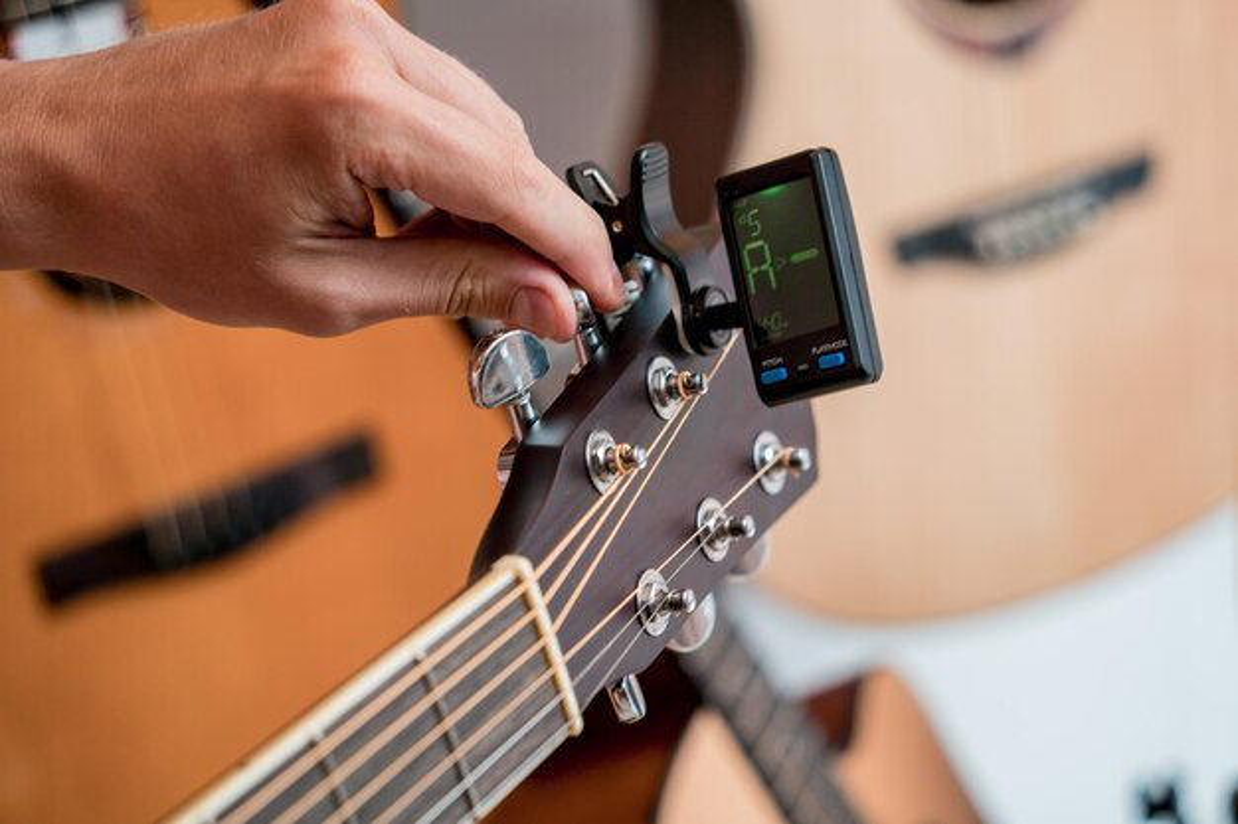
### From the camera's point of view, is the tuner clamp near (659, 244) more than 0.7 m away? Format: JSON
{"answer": false}

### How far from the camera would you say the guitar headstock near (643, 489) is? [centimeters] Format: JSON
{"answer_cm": 57.7}

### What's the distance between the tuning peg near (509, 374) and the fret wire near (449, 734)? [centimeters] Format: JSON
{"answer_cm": 8.8}

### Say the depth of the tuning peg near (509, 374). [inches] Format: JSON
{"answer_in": 21.5}

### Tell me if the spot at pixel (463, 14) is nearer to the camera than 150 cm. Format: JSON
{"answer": true}

